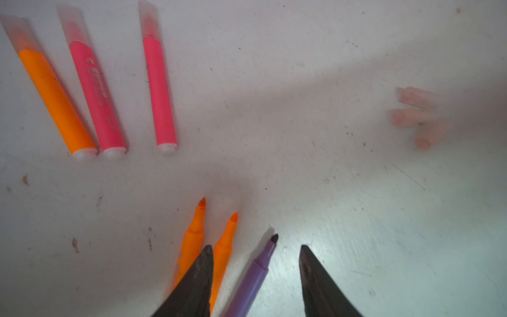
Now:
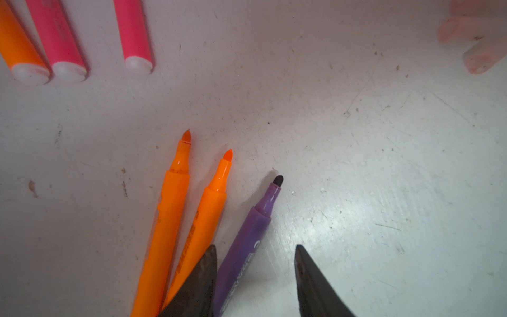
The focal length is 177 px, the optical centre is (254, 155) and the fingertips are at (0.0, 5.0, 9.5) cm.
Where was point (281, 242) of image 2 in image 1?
[276, 289]
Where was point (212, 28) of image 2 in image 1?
[223, 115]
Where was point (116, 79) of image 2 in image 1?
[148, 155]
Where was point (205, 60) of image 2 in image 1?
[217, 140]
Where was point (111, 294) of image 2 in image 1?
out of view
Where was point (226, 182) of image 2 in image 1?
[232, 239]
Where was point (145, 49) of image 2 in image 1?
[173, 135]
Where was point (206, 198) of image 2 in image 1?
[216, 253]
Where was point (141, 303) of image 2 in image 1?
out of view
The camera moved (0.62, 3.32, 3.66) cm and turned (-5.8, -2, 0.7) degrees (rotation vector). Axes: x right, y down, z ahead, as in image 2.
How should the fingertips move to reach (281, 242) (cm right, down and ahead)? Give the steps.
In image 1: (276, 289)
Lens distortion: small, but non-square pixels can throw off triangulation
Depth ≈ 12.0 cm
Right of the camera ≈ 1.8 cm
Down from the camera ≈ 5.5 cm
Offset = (right, down, depth) - fingertips = (1.8, 5.5, 12.0) - (0.0, 5.0, 9.5) = (1.8, 0.5, 2.5) cm
Is that point where the fingertips would close? no
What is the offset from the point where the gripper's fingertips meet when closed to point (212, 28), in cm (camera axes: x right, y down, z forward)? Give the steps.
In image 1: (223, 115)
Lens distortion: small
With the camera's turn undone = (223, 115) rotated by (5.8, 2, -0.7) degrees = (228, 96)
Disparity in y = 96 - 28 = 68 px
Pixels from centre = 96 - 155 = -59 px
Depth = (focal length · move down - pixels from centre · move ahead) / disparity = (177 · 3.32 - (-59) · 3.66) / 68 = (587.64 - (-215.94)) / 68 = 803.58 / 68 = 11.8 cm
Right of the camera ≈ -2.8 cm
Down from the camera ≈ -7.9 cm
Offset = (right, down, depth) - fingertips = (-2.8, -7.9, 11.8) - (0.0, 5.0, 9.5) = (-2.8, -12.9, 2.3) cm
Is that point where the fingertips would close? no
